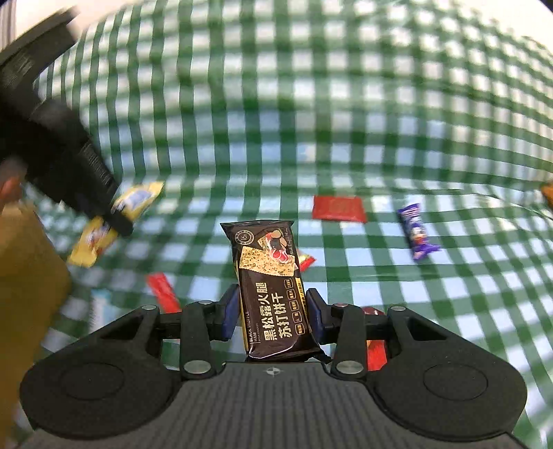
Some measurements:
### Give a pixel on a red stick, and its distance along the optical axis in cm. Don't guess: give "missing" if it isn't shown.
(161, 289), 27.3 cm

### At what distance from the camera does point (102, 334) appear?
About 6.5 cm.

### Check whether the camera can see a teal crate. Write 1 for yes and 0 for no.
0

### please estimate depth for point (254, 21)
About 33.5 cm.

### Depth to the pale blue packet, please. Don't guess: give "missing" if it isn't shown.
About 25.7 cm.

